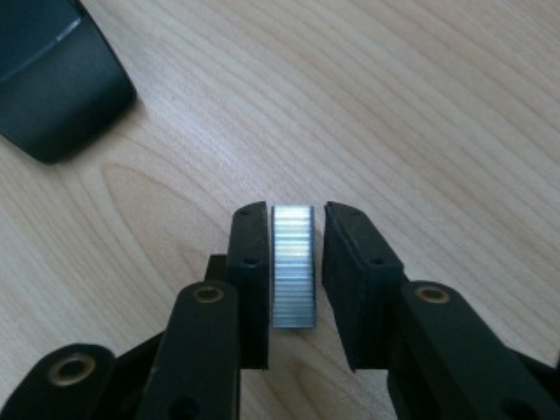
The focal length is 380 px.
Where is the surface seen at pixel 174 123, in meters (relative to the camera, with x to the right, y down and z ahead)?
(-0.037, -0.030, 0.130)

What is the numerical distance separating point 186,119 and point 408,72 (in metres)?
0.081

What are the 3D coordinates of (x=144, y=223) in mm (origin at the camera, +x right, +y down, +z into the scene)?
(-44, 4, 122)

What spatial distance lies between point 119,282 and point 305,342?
0.198ft

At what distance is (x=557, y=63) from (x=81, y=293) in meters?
0.182

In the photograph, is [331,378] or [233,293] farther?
[331,378]

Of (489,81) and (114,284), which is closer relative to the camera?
(114,284)

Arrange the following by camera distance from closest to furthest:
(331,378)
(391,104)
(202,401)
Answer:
(202,401) → (331,378) → (391,104)

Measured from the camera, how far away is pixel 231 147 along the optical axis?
129mm

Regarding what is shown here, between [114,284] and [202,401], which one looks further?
[114,284]

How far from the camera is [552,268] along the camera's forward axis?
0.124 meters

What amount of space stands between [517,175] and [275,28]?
9.9cm

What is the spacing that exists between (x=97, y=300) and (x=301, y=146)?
8.3 centimetres

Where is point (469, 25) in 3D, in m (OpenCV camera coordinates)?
(0.070, -0.068, 0.143)

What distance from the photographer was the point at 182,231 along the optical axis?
122mm

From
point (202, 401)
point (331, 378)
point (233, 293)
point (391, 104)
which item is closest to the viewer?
point (202, 401)

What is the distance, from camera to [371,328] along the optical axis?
0.251 feet

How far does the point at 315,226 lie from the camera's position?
0.123 metres

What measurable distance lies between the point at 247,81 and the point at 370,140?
4.8 centimetres

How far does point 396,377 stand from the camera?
71 mm

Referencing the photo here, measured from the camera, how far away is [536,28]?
143 mm

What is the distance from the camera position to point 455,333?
0.060 meters

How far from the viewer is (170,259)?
0.120m
